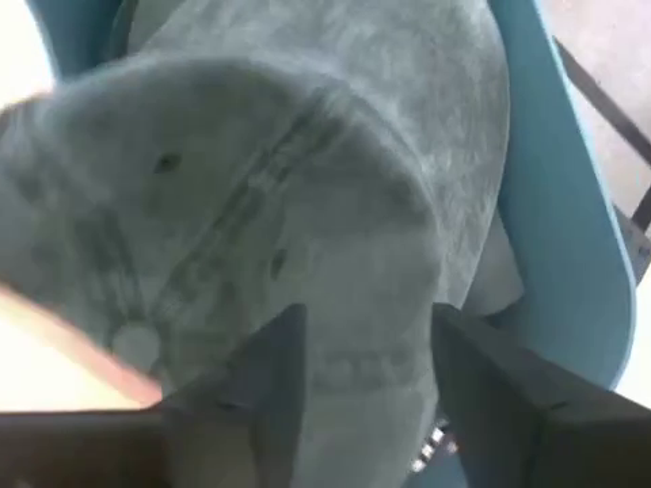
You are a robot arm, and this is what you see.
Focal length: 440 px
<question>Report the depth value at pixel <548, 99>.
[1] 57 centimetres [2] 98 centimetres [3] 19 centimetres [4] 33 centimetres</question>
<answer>3</answer>
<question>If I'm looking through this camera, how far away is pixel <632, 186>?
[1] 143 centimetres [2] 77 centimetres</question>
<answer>1</answer>
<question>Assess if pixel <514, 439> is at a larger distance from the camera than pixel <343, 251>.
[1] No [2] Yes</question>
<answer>1</answer>
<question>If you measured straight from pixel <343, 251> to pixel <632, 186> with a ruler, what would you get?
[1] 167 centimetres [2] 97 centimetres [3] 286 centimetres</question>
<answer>1</answer>
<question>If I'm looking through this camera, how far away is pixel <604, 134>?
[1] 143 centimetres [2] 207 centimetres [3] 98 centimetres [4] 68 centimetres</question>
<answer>1</answer>
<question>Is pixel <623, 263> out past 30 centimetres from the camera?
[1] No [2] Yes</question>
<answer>1</answer>
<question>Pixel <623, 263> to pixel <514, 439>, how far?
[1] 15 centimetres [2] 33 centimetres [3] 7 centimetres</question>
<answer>1</answer>
